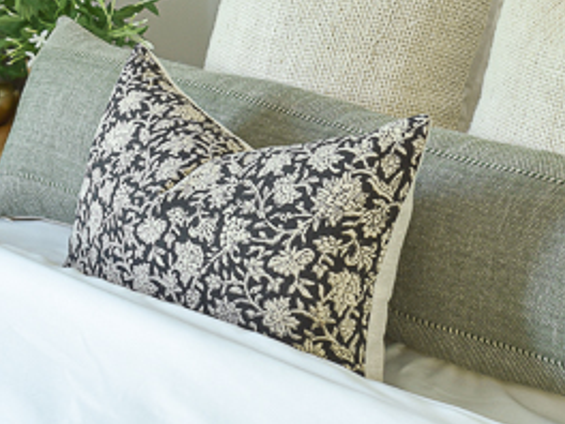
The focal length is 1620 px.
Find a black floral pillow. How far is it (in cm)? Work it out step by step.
Location: (249, 221)
Edges: (90, 165), (394, 268)
Size in pixels = sqrt((394 - 90)^2 + (268 - 165)^2) = 321 px
True size ≈ 37.0 cm
Depth = focal length * true size / size in pixels = 1620 * 37.0 / 321 = 186.7 cm
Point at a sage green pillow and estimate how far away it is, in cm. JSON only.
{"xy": [559, 270], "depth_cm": 183.2}
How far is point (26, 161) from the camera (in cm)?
227.0
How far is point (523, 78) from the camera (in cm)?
209.2
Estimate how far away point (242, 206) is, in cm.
186.5
